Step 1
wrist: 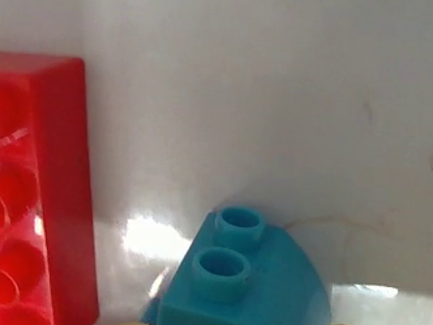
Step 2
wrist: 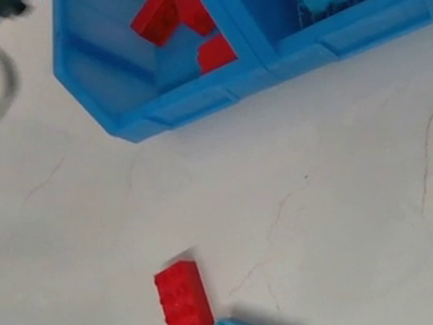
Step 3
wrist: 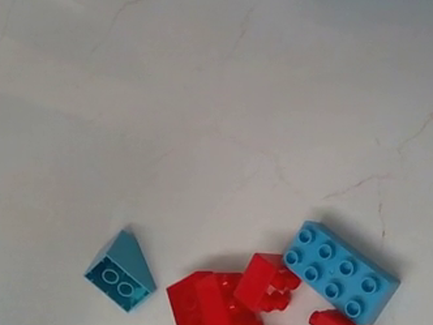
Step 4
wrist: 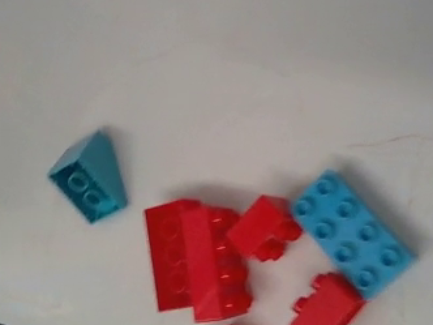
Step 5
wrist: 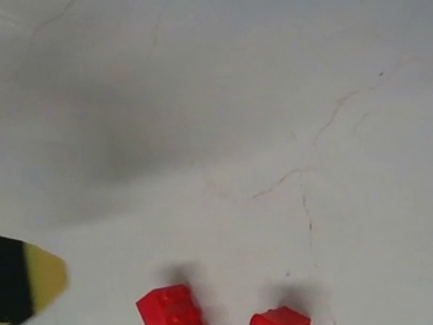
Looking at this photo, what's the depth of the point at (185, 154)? 36.8 cm
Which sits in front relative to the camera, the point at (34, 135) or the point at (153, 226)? the point at (153, 226)
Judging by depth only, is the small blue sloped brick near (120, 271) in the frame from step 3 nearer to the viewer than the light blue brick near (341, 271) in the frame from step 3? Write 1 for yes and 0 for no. 0
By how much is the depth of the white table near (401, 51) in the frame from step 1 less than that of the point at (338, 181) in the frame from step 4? 17.9 cm
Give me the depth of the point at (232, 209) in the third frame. 37.4 cm
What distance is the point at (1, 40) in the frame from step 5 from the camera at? 52.5 cm
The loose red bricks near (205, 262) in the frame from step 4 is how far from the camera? 28.7 cm
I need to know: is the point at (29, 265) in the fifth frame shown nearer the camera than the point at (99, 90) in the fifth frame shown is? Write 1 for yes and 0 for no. 1
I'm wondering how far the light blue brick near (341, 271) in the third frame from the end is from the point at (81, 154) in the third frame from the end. 29.5 cm
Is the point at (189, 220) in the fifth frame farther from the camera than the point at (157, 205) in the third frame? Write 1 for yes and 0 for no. 0
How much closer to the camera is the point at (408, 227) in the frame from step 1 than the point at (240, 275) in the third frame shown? 24.7 cm
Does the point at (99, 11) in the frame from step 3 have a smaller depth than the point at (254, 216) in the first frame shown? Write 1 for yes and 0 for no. 0
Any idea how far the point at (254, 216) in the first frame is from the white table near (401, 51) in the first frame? 4.1 cm
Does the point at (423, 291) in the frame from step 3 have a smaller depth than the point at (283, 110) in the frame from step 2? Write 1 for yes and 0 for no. 1
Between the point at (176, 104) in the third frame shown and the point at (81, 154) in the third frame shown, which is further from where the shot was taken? the point at (81, 154) in the third frame shown
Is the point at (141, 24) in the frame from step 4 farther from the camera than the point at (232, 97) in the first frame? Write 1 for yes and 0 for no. 1
